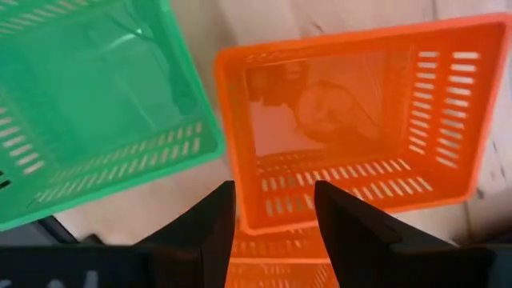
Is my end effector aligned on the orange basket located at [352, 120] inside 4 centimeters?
no

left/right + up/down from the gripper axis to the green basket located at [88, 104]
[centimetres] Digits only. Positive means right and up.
-12.7, +1.9

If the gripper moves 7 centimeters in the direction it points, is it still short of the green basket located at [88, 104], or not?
yes

